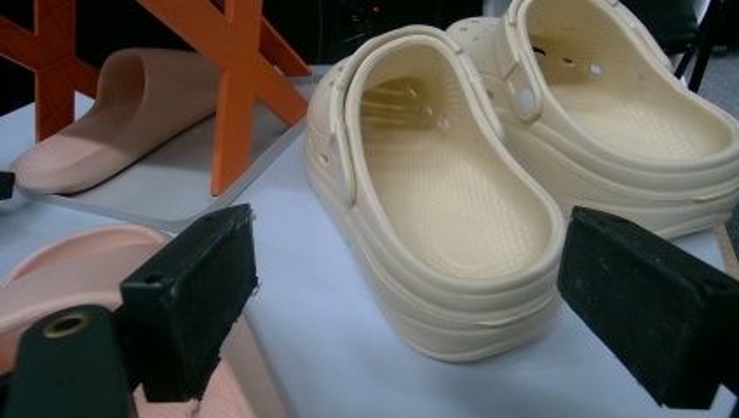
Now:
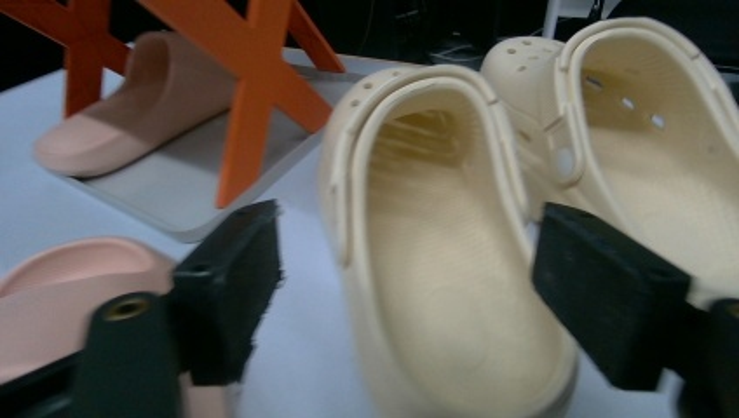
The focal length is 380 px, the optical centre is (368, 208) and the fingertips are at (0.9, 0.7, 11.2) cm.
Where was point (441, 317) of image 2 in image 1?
[444, 235]
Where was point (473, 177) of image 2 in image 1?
[449, 129]
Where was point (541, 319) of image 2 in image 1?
[532, 214]
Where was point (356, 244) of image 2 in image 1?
[361, 179]
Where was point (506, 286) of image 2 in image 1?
[496, 200]
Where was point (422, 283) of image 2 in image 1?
[422, 214]
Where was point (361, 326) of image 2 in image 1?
[377, 244]
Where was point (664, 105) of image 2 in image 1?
[598, 53]
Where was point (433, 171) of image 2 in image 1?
[411, 135]
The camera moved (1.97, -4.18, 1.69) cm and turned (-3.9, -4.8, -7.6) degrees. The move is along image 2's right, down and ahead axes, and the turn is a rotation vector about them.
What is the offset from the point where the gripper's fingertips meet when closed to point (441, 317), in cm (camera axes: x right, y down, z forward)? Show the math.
Same point in image 1: (444, 235)
Lens distortion: small
Corrected for the turn = (444, 235) rotated by (3.9, 4.8, 7.6) degrees = (475, 222)
Disparity in y = 222 - 317 = -95 px
Pixels from centre = 222 - 208 = 14 px
Depth = (focal length * move down - pixels from centre * move ahead) / disparity = (380 * (-4.18) - 14 * 1.69) / (-95) = (-1588.4 - 23.66) / (-95) = -1612.06 / (-95) = 17.0 cm
Right of the camera = (x - centre x) * depth / focal length = (441 - 368) * 17.0 / 380 = 3.3 cm
Down from the camera = (y - centre y) * depth / focal length = (317 - 208) * 17.0 / 380 = 4.9 cm
Offset = (right, down, depth) - fingertips = (3.3, 4.9, 17.0) - (0.9, 0.7, 11.2) = (2.4, 4.2, 5.8) cm
Between the fingers? no
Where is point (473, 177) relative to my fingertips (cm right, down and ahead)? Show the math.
Same point in image 1: (449, 129)
Lens distortion: small
Corrected for the turn = (449, 129) rotated by (3.9, 4.8, 7.6) degrees = (496, 114)
Disparity in y = 114 - 177 = -63 px
Pixels from centre = 114 - 208 = -94 px
Depth = (focal length * move down - pixels from centre * move ahead) / disparity = (380 * (-4.18) - (-94) * 1.69) / (-63) = (-1588.4 - (-158.86)) / (-63) = -1429.54 / (-63) = 22.7 cm
Right of the camera = (x - centre x) * depth / focal length = (473 - 368) * 22.7 / 380 = 6.3 cm
Down from the camera = (y - centre y) * depth / focal length = (177 - 208) * 22.7 / 380 = -1.9 cm
Offset = (right, down, depth) - fingertips = (6.3, -1.9, 22.7) - (0.9, 0.7, 11.2) = (5.4, -2.6, 11.5) cm
Between the fingers? no
